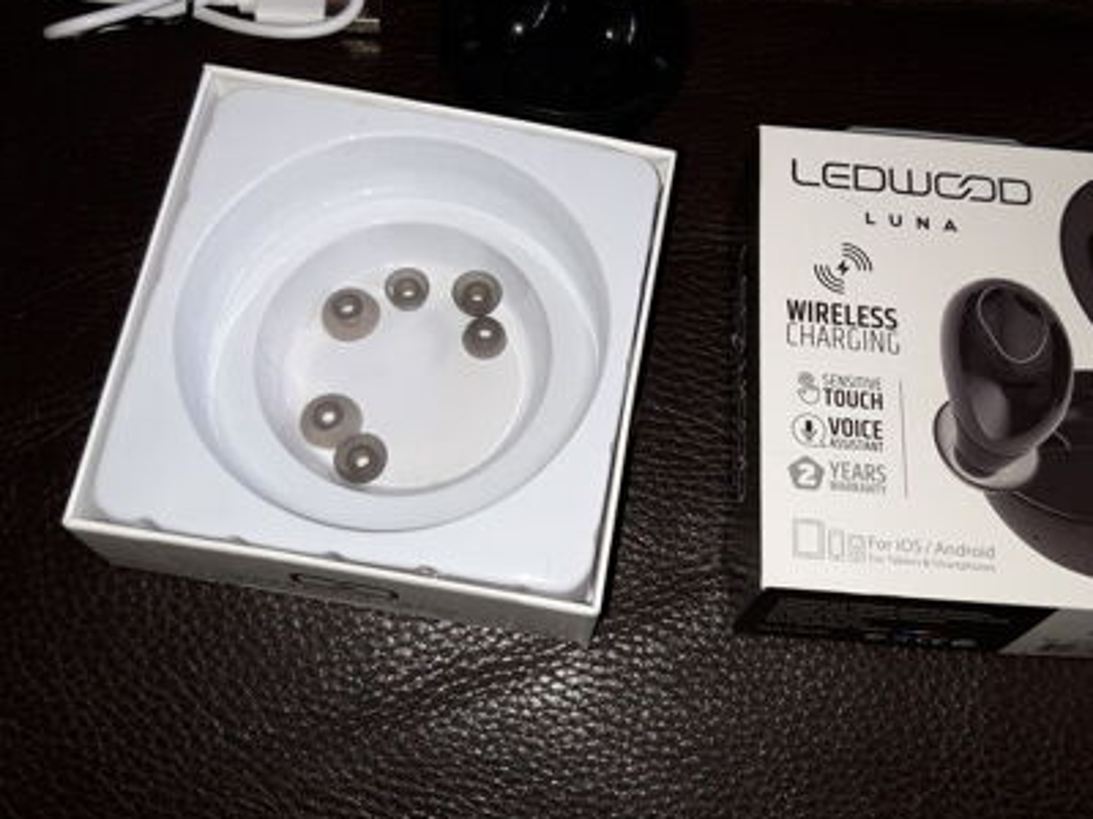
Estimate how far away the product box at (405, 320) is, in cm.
30.3
